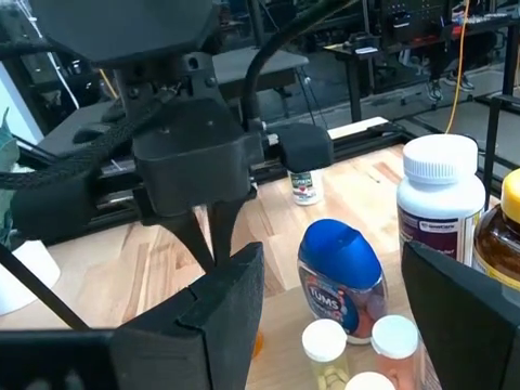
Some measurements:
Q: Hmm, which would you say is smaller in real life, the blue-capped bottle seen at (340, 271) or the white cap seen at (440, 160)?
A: the white cap
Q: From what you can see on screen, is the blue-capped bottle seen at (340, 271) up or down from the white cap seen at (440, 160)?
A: down
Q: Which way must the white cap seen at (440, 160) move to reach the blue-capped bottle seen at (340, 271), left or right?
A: left
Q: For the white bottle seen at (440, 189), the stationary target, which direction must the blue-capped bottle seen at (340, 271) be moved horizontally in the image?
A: right
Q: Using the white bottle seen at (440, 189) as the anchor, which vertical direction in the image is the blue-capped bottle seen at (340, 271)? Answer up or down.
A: down
